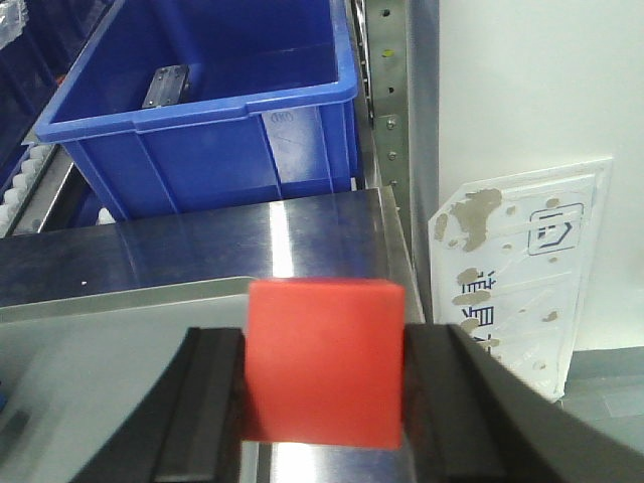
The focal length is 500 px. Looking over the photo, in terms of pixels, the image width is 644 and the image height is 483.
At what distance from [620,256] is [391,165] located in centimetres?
55.4

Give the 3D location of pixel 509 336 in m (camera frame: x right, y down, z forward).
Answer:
(0.387, 0.229, 1.025)

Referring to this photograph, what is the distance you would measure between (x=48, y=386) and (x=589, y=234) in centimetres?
87.5

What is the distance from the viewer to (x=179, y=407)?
9.0 cm

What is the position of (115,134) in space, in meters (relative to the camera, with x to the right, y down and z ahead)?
(-0.218, -0.096, 0.533)

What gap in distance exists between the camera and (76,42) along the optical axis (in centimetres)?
102.7

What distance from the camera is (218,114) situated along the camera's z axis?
50.3 cm

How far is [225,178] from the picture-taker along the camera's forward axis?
0.59 m

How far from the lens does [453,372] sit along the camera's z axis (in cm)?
9.7

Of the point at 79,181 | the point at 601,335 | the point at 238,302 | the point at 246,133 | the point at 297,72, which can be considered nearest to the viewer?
the point at 238,302

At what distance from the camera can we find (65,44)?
0.99 meters

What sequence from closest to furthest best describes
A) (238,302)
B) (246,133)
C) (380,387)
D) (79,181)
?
(380,387) < (238,302) < (246,133) < (79,181)

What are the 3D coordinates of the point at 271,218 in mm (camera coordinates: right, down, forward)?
(-57, -7, 571)

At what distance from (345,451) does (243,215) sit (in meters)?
0.31

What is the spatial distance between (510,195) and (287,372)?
813 millimetres

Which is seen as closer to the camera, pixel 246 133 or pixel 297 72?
pixel 246 133

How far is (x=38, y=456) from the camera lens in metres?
0.37

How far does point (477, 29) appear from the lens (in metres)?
0.69

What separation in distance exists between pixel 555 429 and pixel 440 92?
71.6 cm

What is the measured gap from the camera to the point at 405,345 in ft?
0.35

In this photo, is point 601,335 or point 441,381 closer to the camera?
point 441,381

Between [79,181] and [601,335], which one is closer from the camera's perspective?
[79,181]

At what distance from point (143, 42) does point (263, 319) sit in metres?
0.81
